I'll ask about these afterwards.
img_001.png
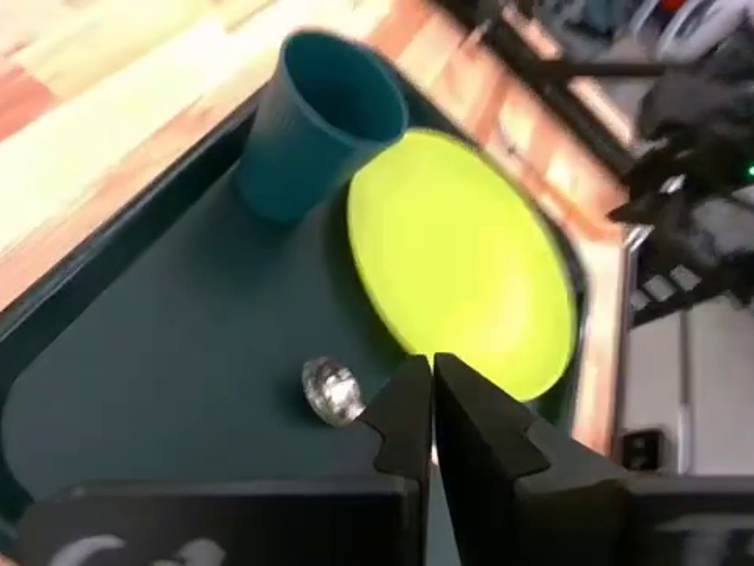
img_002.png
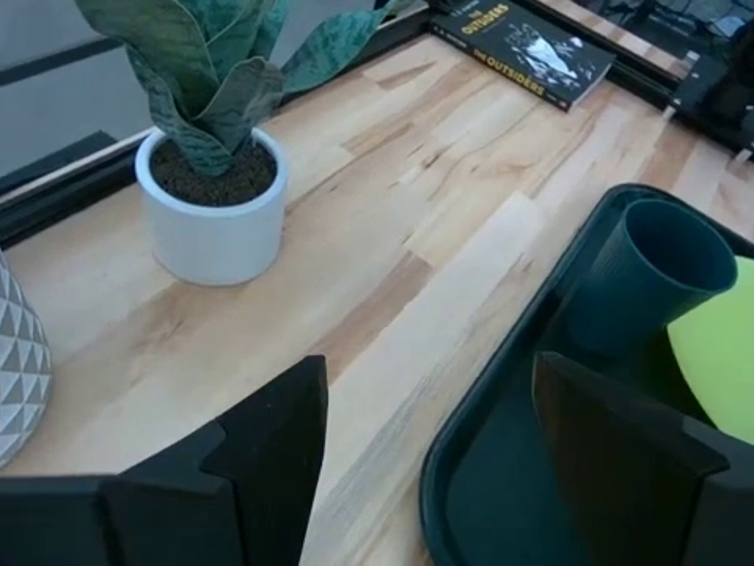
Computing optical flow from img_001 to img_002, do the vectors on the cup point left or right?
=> right
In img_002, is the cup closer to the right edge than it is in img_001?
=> yes
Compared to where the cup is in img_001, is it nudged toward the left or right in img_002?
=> right
